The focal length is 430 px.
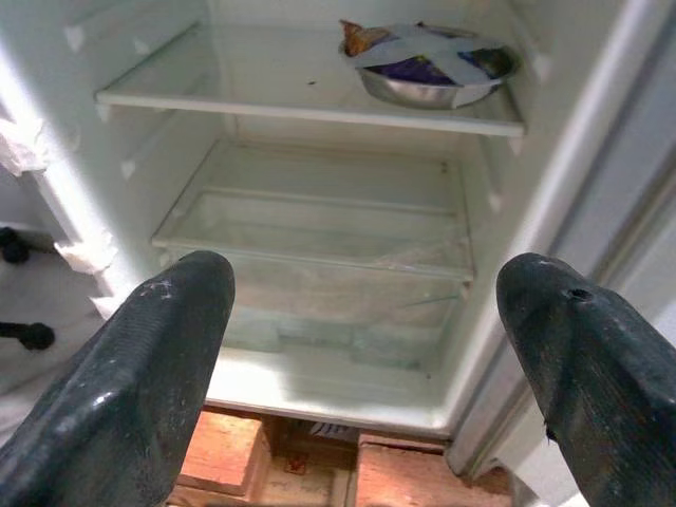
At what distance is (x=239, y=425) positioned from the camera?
2.053ft

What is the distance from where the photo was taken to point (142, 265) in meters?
0.486

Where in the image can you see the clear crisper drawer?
(316, 285)

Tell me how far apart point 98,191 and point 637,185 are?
43.0 centimetres

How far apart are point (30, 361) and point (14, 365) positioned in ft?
0.095

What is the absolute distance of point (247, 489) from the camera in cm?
60.9

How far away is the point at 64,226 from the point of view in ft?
1.256

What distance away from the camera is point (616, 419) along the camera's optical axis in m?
0.062

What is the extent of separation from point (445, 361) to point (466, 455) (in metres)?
0.118

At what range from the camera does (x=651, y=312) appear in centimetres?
27.9

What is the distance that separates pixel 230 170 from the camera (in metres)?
0.637

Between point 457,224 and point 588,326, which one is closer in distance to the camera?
point 588,326

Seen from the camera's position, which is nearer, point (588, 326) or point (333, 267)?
point (588, 326)

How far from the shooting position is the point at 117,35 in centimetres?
40.0

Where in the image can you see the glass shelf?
[307, 107]

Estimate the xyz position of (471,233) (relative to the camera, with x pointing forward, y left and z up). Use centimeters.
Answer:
(50.2, -15.4, 2.4)

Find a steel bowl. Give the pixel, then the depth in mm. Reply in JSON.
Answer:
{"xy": [428, 70], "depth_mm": 360}

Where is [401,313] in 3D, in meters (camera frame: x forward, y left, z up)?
(0.545, -0.078, -0.075)

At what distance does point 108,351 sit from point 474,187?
0.493m

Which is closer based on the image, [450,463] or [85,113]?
[85,113]
